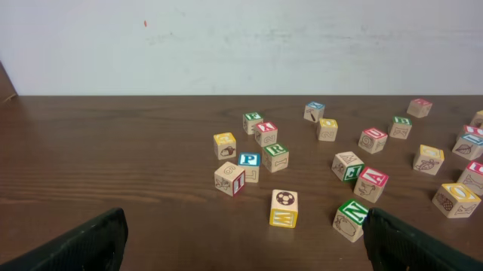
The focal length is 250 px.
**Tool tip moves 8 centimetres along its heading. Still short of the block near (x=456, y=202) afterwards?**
Yep.

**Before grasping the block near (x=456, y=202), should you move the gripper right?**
Yep.

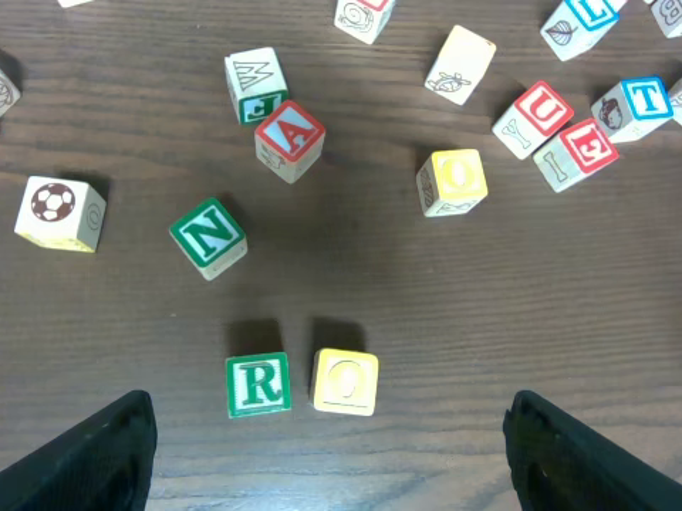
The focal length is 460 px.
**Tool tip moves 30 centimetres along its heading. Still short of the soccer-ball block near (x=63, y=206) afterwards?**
Nope.

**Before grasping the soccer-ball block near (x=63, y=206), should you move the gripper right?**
Nope.

